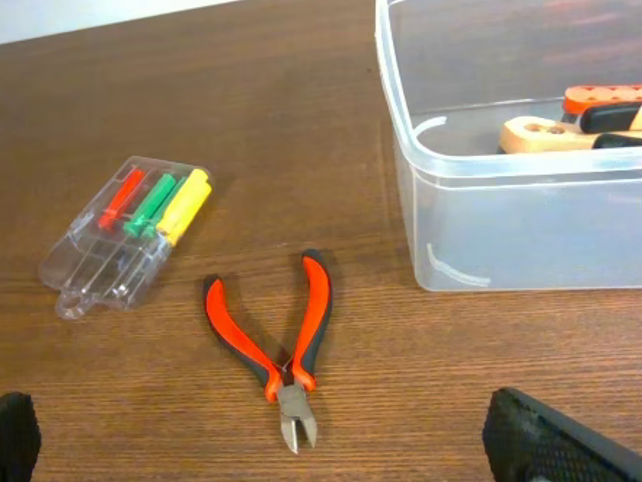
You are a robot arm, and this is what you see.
In terms of distance to the camera, between the surface at (402,408) and the surface at (188,318) the larger belongs to the surface at (188,318).
From where the picture was taken, the surface at (587,390) is about 0.217 metres away.
In camera coordinates, the surface at (552,338) has a depth of 0.235 metres.
The surface at (459,139) appears at a camera distance of 0.339 metres.
